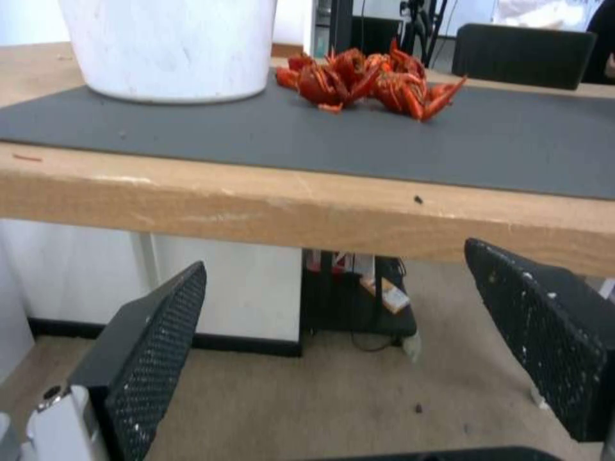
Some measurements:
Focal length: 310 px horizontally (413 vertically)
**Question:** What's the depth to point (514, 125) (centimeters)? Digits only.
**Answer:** 31.3

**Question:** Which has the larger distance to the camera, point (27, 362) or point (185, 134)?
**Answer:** point (27, 362)

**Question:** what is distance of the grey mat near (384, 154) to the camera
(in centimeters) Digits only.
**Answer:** 21.4

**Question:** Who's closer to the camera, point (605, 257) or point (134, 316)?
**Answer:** point (134, 316)

